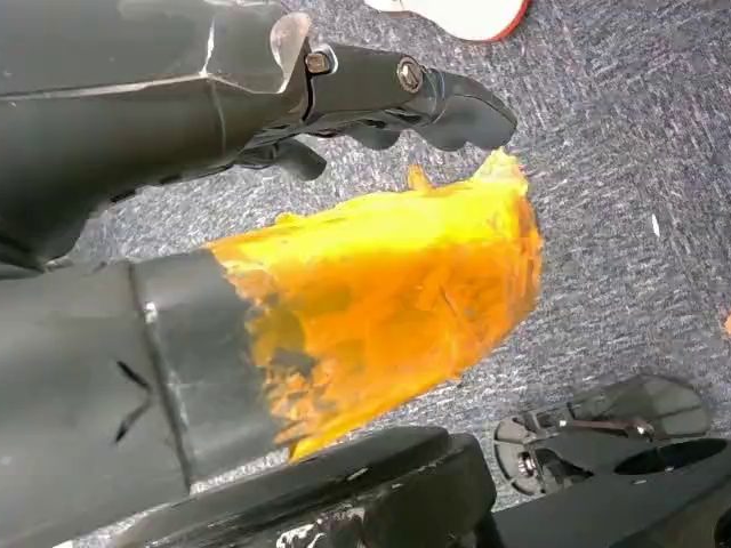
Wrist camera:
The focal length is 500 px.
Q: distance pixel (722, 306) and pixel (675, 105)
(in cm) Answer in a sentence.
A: Measured point to point, pixel (722, 306) and pixel (675, 105) are 21.3 centimetres apart.
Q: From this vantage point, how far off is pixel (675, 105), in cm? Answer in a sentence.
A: From the lens, pixel (675, 105) is about 50.5 centimetres away.
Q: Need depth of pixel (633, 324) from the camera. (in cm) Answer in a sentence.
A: Pixel (633, 324) is at a depth of 51.3 centimetres.
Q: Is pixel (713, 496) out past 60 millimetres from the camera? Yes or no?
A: yes
